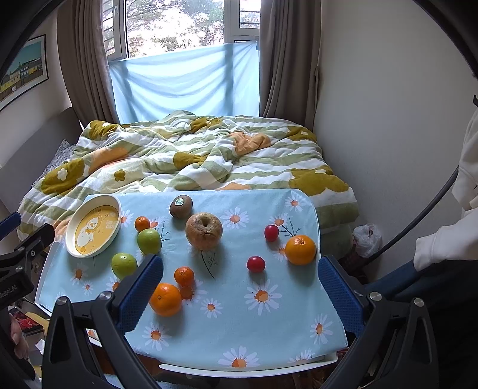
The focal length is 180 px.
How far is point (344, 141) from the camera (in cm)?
90.0
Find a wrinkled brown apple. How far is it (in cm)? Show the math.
Pixel: (204, 230)
Opposite edges: (203, 212), (203, 251)
Size in pixels = 251 − 212 = 39 px
Real size ≈ 7.3 cm
Distance = focal length × real size / size in pixels = 180 × 7.3 / 39 = 33.7 cm
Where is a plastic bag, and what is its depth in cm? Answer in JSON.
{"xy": [366, 239], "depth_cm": 65.2}
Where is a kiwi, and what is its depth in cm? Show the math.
Pixel: (181, 206)
Opposite edges: (179, 219), (182, 194)
Size in pixels = √((182 − 179)² + (219 − 194)²) = 25 px
Real size ≈ 5.8 cm
Distance = focal length × real size / size in pixels = 180 × 5.8 / 25 = 41.8 cm
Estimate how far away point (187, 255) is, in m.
0.350
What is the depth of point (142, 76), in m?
1.134
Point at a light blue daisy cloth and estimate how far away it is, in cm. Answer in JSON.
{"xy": [254, 329], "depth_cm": 25.3}
